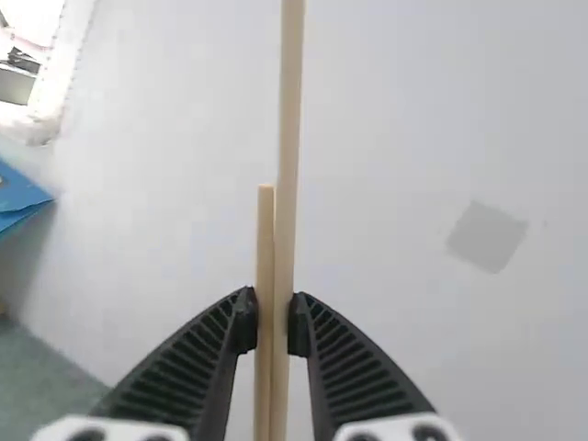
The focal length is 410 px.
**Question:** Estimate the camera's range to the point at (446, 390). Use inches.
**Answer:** 17.2 in

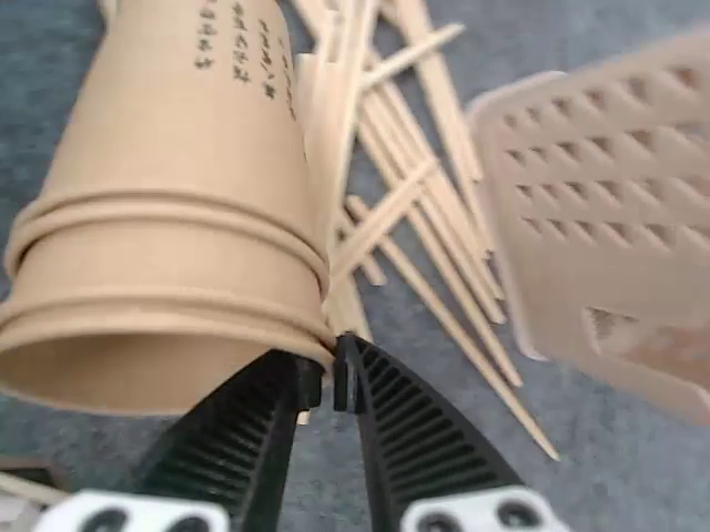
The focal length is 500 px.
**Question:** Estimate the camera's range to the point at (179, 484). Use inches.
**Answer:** 3.2 in

